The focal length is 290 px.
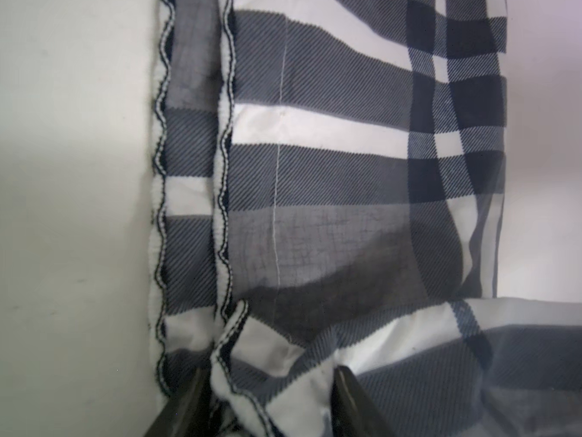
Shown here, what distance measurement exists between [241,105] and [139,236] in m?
0.053

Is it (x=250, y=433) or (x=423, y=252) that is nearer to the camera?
(x=250, y=433)

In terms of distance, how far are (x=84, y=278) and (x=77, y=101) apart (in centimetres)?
4.6

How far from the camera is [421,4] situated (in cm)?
16.1

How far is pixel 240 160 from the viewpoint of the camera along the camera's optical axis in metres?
0.101

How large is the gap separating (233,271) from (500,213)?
0.635 feet

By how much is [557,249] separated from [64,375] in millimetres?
361

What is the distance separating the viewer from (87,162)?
7.7 cm

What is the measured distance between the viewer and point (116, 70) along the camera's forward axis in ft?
0.264

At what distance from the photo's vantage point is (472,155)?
0.594 ft

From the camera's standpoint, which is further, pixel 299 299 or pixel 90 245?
pixel 299 299

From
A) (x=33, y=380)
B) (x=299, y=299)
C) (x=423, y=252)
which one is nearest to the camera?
(x=33, y=380)

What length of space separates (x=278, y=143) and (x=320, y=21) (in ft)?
0.170

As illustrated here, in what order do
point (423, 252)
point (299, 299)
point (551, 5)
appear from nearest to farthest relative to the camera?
point (299, 299) → point (423, 252) → point (551, 5)

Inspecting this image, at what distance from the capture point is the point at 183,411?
7.2cm

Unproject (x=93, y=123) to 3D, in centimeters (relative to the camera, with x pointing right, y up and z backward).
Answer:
(-5.6, 2.5, -7.8)

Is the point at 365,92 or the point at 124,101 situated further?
the point at 365,92

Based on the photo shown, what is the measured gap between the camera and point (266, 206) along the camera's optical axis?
0.107 metres

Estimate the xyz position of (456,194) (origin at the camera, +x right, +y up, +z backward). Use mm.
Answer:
(94, 13, -174)

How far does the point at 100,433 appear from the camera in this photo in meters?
0.079

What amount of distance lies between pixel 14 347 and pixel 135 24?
8.9cm

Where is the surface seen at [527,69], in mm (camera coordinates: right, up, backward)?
(189, 112, -246)

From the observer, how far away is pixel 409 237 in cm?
15.2
